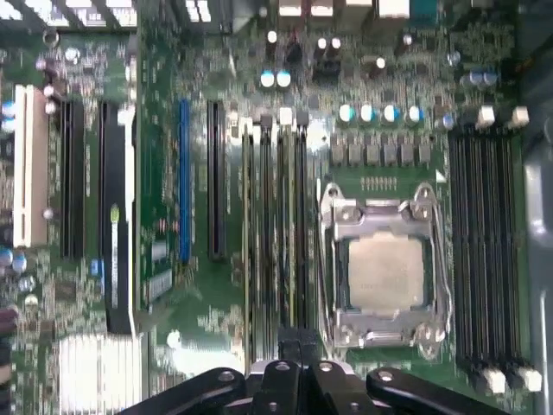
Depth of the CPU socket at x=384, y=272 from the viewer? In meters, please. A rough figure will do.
I'd estimate 0.19 m.

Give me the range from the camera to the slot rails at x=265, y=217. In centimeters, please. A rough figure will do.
Approximately 20 cm.

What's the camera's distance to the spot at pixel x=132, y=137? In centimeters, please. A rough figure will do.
Around 13 cm.

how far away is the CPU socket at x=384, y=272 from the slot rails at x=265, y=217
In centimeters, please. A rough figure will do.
Roughly 8 cm in a straight line.

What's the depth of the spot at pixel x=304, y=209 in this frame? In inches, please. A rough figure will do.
That's 8 in.

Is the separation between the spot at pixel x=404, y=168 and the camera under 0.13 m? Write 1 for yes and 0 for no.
0

